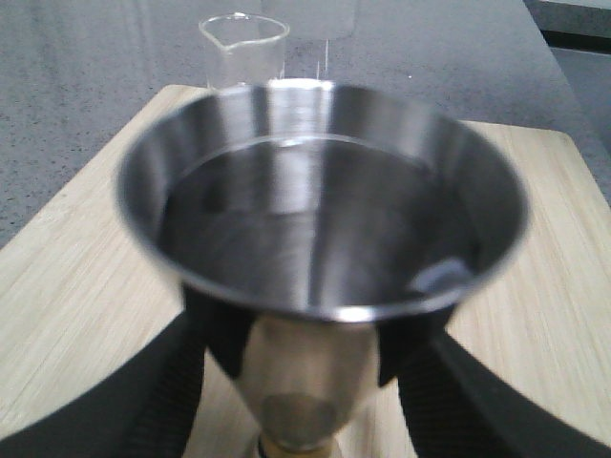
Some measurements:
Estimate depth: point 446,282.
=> 69 millimetres.
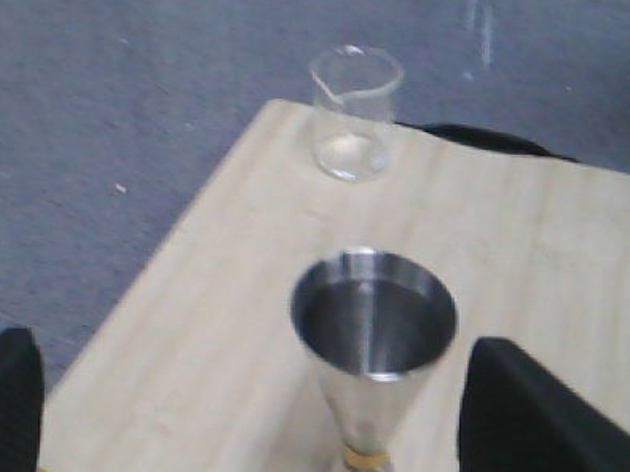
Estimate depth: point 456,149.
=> 482 millimetres.
